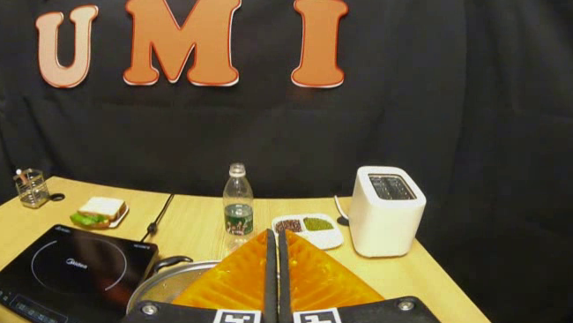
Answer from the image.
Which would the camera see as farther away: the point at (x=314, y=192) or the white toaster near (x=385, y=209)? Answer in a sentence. Of the point at (x=314, y=192) and the white toaster near (x=385, y=209), the one sitting further away is the point at (x=314, y=192).
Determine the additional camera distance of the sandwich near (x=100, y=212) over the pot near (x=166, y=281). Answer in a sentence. The extra depth of the sandwich near (x=100, y=212) over the pot near (x=166, y=281) is 19.1cm.
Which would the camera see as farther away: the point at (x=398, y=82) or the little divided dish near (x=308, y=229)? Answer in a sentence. When the point at (x=398, y=82) and the little divided dish near (x=308, y=229) are compared by camera distance, the farther is the point at (x=398, y=82).
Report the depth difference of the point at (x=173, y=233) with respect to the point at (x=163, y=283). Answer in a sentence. The point at (x=173, y=233) is more remote from the camera than the point at (x=163, y=283) by 24.4cm.
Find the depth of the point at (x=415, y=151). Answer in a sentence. The camera depth at the point at (x=415, y=151) is 90.5cm.
